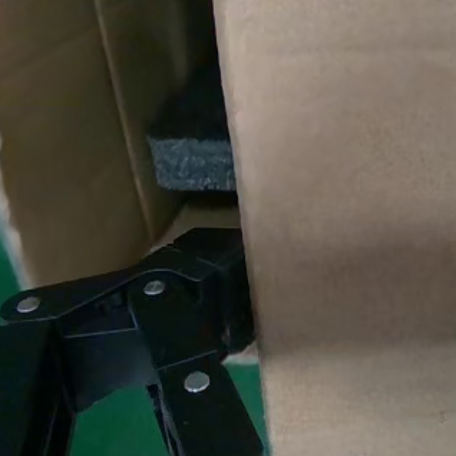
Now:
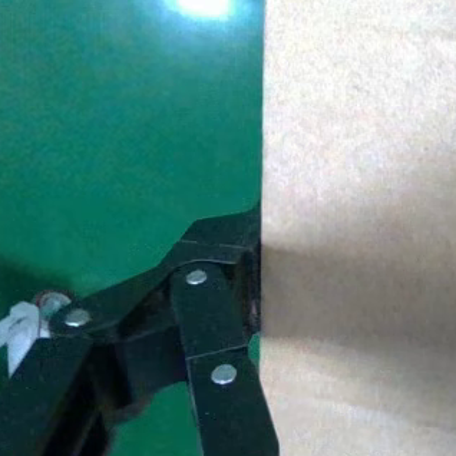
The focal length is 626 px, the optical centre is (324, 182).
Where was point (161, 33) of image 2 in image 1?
out of view
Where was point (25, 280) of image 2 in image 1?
out of view
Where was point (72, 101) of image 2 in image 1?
out of view
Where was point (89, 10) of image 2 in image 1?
out of view
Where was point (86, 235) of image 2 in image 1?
out of view
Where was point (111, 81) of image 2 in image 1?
out of view
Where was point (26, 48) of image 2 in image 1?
out of view
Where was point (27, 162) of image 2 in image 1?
out of view
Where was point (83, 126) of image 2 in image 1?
out of view
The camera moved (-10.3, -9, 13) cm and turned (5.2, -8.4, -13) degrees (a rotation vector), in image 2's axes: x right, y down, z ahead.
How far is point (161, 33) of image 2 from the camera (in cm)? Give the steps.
In image 1: out of view, so can't triangulate
Depth by eye ≈ 102.7 cm
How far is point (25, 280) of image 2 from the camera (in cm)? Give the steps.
In image 1: out of view, so can't triangulate
Depth by eye ≈ 137.9 cm
